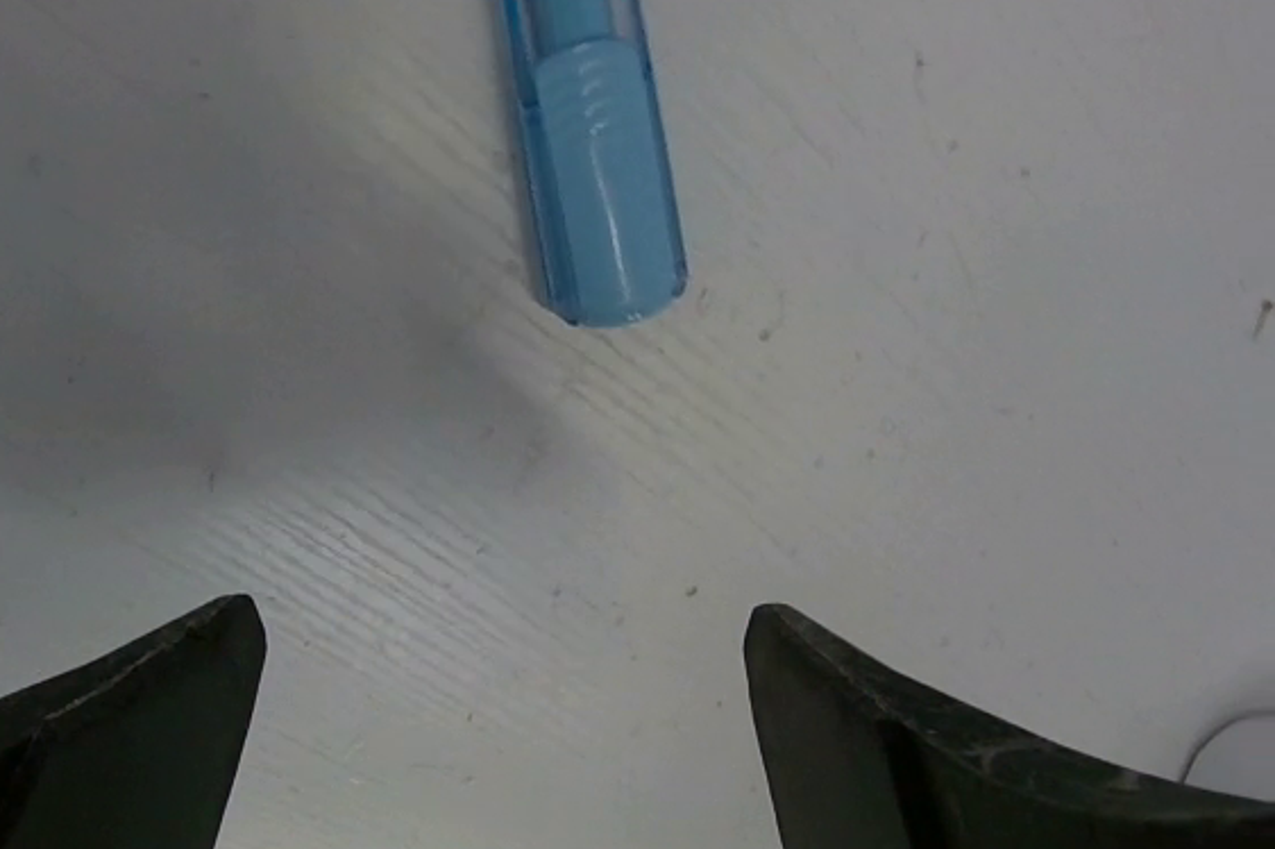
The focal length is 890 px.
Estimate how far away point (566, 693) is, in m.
0.218
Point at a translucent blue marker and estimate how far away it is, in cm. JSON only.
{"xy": [595, 150], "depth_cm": 15.5}
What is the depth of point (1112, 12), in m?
0.183
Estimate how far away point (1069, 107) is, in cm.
18.9
